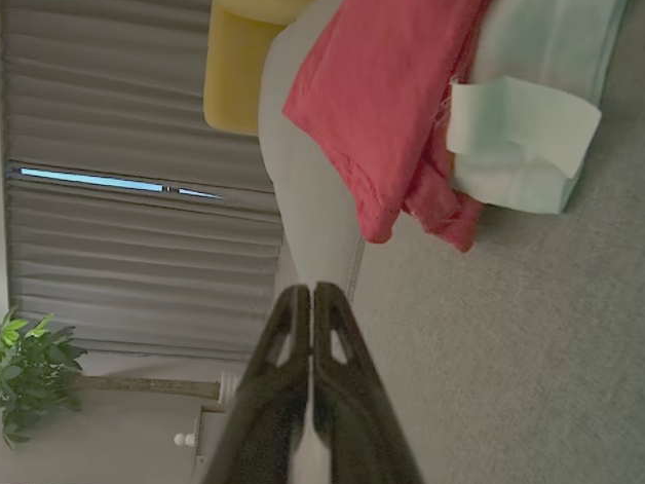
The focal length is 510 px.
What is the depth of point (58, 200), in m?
3.70
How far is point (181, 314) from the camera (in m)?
4.12
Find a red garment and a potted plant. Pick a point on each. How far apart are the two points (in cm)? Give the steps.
Red garment: at (385, 63), depth ~ 20.7 cm
Potted plant: at (25, 366), depth ~ 327.0 cm
Difference across the image ~ 201.8 cm
Depth difference = 327.0 - 20.7 = 306.3 cm
Distance = sqrt(difference across the image**2 + depth difference**2) = sqrt(201.8**2 + 306.3**2) = 366.8 cm
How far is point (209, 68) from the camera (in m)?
2.69
